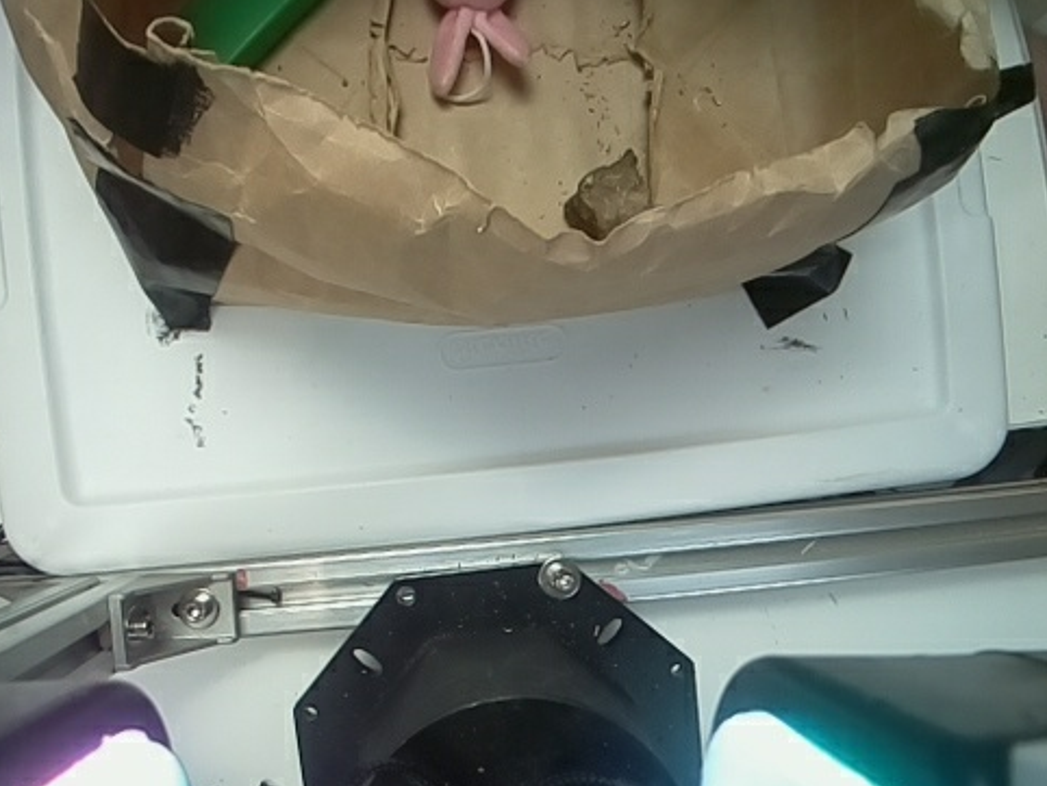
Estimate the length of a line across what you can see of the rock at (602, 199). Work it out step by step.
Physical size ~ 3.2 cm
Opposite edges: (567, 223), (641, 174)
Size in pixels = sqrt((641 - 567)**2 + (223 - 174)**2) = 89 px
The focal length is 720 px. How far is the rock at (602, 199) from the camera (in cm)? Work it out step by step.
Depth = focal length * physical size / size in pixels = 720 * 3.2 / 89 = 25.9 cm
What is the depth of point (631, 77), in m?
0.281
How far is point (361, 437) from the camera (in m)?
0.269
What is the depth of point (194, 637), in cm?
25.9
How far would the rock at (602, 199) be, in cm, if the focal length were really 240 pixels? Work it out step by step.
Depth = focal length * physical size / size in pixels = 240 * 3.2 / 89 = 8.6 cm
